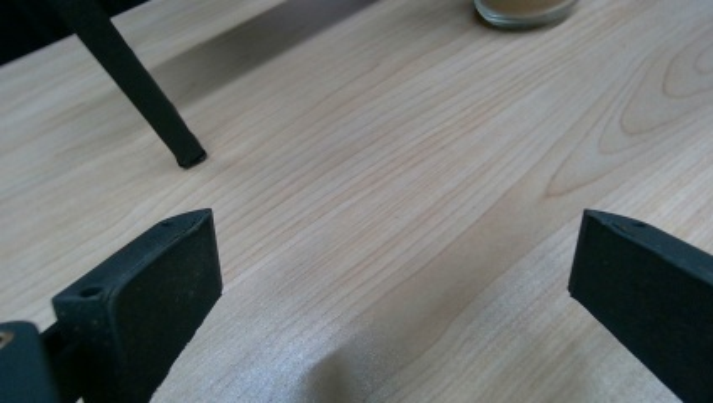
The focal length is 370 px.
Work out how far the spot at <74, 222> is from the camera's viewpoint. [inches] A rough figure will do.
7 in.
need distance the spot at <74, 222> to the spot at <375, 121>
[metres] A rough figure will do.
0.16 m.
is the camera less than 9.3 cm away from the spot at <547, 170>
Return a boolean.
False
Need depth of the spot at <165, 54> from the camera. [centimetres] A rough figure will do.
31 cm.
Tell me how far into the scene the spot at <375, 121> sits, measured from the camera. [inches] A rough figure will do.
7 in.
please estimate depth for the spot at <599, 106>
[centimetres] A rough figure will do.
16 cm.
